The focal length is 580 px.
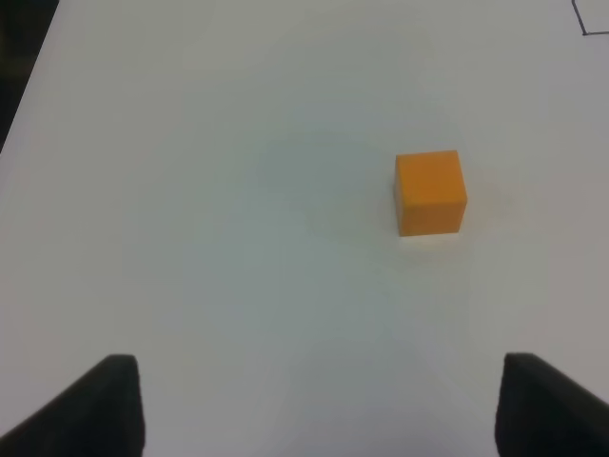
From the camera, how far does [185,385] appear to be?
0.36 meters

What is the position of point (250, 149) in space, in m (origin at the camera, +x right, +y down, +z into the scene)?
(-0.041, -0.058, 0.445)

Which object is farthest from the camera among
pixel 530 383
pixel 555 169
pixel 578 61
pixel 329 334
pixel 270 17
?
pixel 270 17

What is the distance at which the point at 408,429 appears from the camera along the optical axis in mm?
332

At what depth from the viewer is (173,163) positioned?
1.462ft

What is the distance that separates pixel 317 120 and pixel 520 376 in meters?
0.37

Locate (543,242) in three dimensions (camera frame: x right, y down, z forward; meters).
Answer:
(0.158, 0.011, 0.385)

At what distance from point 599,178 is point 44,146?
1.369 ft

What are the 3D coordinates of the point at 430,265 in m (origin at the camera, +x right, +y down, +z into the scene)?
(0.084, 0.026, 0.384)

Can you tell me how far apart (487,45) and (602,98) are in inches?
3.88

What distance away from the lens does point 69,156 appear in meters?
0.46

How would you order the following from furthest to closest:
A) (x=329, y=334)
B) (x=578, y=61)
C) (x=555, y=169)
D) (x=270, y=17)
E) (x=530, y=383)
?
(x=270, y=17), (x=578, y=61), (x=555, y=169), (x=329, y=334), (x=530, y=383)

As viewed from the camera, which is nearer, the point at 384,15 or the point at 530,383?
the point at 530,383

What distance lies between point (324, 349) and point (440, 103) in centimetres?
21.6

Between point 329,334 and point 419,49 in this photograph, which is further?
point 419,49

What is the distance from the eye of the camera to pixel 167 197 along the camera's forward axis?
1.409ft

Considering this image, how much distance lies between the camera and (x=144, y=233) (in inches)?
16.36

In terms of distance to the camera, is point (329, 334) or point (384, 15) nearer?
point (329, 334)

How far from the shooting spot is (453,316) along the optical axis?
364mm

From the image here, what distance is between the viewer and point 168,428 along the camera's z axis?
1.129ft

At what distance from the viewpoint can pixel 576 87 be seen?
0.45m

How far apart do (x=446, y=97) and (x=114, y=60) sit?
0.935 ft

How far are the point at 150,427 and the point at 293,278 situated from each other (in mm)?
125
